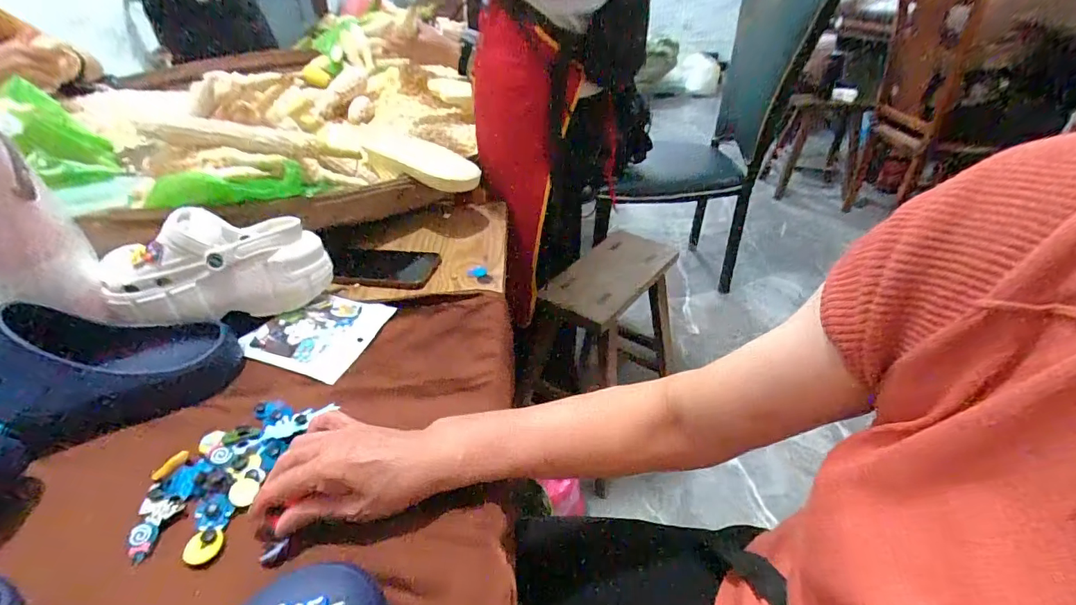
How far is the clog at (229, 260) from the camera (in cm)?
52.3
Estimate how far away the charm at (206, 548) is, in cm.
33.7
